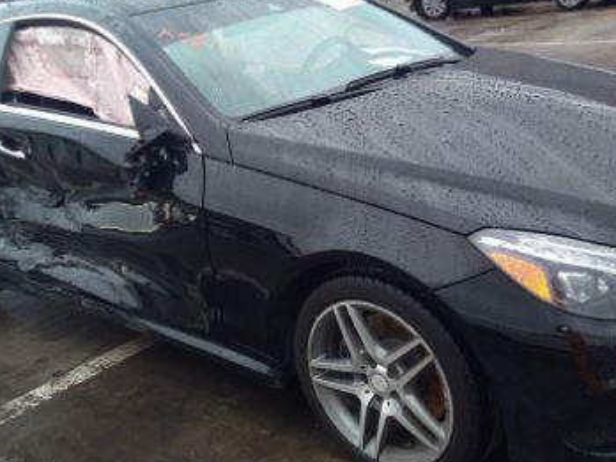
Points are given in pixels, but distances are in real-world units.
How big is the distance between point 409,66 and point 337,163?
3.57 ft

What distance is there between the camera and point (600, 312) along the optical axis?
2.29 metres

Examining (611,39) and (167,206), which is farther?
(611,39)

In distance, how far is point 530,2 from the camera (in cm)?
1597

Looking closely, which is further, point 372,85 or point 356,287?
point 372,85

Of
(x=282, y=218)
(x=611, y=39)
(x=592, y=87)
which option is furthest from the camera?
(x=611, y=39)

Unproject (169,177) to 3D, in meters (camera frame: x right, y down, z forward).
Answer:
(-0.51, -0.20, 3.19)

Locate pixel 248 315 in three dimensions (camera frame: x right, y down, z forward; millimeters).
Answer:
(-207, 300, 3050)

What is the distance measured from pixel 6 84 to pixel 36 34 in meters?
0.28

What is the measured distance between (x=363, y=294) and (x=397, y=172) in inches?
15.4

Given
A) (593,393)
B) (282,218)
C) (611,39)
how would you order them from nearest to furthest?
(593,393), (282,218), (611,39)

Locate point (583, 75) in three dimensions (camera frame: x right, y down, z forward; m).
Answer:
(1.17, -0.66, 3.59)

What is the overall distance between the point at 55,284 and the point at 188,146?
1.19m

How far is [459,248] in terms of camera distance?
2.44 metres

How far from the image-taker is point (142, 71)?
333cm

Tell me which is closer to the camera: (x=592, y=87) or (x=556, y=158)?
(x=556, y=158)

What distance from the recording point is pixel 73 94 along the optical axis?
3.66 m

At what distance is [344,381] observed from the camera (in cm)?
291

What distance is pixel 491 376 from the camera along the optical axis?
8.00ft

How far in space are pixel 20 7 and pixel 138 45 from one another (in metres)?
1.10

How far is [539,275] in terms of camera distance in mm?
2339

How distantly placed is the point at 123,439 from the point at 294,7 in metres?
2.02

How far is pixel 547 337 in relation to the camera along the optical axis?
2.30 m
